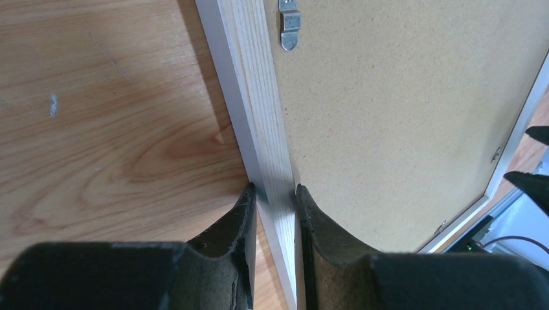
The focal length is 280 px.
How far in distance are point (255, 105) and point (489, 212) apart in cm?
63.0

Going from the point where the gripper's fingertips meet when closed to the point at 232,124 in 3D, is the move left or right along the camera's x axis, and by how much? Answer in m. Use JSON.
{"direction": "left", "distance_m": 0.020}

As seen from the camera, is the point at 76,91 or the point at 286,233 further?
the point at 286,233

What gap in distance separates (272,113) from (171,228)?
0.242 feet

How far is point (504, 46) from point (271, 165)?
0.245 metres

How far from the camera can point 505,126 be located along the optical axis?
1.122 ft

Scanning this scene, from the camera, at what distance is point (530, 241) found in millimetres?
693

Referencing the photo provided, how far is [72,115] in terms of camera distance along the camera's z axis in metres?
0.091

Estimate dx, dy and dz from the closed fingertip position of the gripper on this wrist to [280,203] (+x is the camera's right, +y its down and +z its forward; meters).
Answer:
(0.002, 0.008, 0.003)

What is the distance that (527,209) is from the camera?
0.703 meters

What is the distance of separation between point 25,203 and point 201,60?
0.259 feet

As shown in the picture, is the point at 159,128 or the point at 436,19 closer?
the point at 159,128

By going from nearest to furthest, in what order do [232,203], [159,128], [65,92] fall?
[65,92] → [159,128] → [232,203]

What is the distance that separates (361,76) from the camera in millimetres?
158

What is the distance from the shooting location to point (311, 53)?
0.429 ft

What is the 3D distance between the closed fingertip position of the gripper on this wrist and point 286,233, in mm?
34

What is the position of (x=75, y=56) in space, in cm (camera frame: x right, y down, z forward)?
(-6.2, -3.1, 8.4)

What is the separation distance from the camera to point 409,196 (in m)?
0.271

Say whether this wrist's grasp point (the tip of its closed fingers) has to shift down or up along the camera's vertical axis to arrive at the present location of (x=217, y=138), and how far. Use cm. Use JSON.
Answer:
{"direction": "up", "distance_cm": 2.6}

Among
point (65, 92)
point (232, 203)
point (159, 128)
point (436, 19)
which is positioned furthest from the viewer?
point (436, 19)

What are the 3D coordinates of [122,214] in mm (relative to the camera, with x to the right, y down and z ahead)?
(-67, 24, 117)

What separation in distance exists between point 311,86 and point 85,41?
0.308 ft

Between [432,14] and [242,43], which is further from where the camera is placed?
[432,14]

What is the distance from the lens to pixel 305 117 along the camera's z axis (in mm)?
148

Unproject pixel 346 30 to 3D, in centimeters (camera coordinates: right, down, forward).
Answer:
(3.2, -6.2, 13.6)

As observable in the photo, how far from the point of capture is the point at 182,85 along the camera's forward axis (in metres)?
0.106
